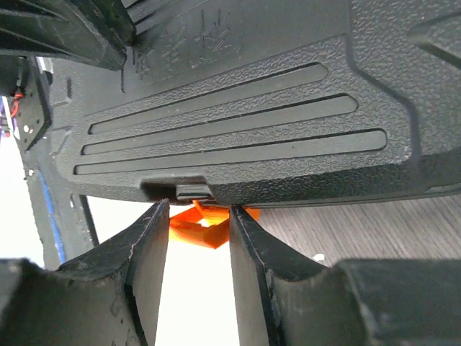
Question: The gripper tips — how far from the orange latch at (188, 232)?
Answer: approx 0.012 m

